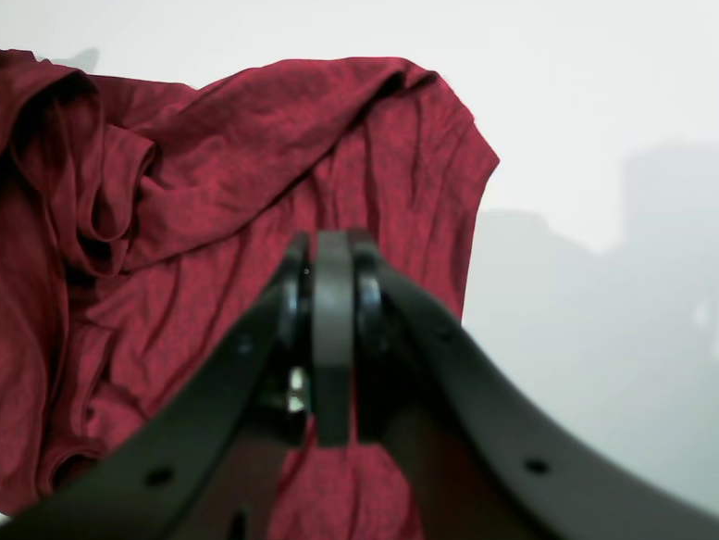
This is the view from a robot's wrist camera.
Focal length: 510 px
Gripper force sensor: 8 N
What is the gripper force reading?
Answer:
The gripper force reading is 8 N.
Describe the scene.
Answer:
A dark red piece of fabric lies crumpled and partly folded on a plain white surface. A blurry dark gripper reaches in from the bottom of the view, over the fabric. Soft shadows fall on the surface to the right.
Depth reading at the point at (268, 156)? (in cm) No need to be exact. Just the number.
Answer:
23
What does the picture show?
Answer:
A robot's dark gripper is over a rumpled dark red cloth on a white surface.
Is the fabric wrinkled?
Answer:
Yes, the fabric has wrinkles and folds.
